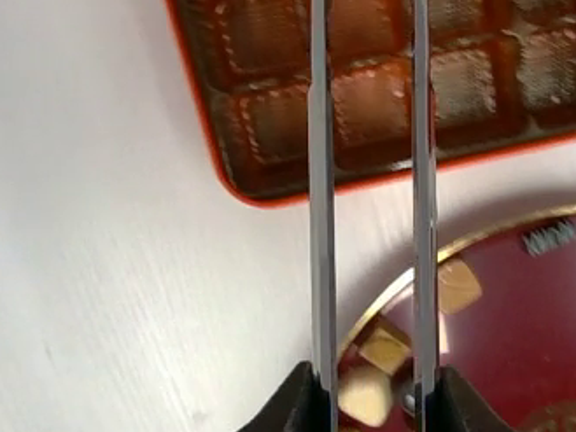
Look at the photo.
(1) Which is nearer in depth, the spot at (114, 366) or the spot at (193, 48)?
Solution: Of the spot at (114, 366) and the spot at (193, 48), nearest the camera position is the spot at (193, 48).
(2) I'm wondering how far the spot at (489, 111) is from the spot at (114, 366). [m]
Solution: Straight-line distance, the spot at (114, 366) to the spot at (489, 111): 0.232 metres.
(3) Work out how far the spot at (41, 98) is from the camera's viewpoint. [m]
Solution: The spot at (41, 98) sits 0.348 metres from the camera.
(4) Along the viewing direction, how far away is the spot at (100, 83), in m?
Solution: The z-distance from the camera to the spot at (100, 83) is 0.344 metres.
(5) the spot at (396, 242) further than 0.79 metres from cam
Solution: Nope.
(6) Which is closest to the camera between the spot at (252, 294) and the spot at (489, 111)?
Solution: The spot at (252, 294) and the spot at (489, 111) differ in depth, and the closer of them is the spot at (489, 111).
(7) How far would I have to move to get from the spot at (252, 294) to the spot at (100, 83) in a straight line, in m?
Solution: The actual distance between the spot at (252, 294) and the spot at (100, 83) is close to 0.123 metres.
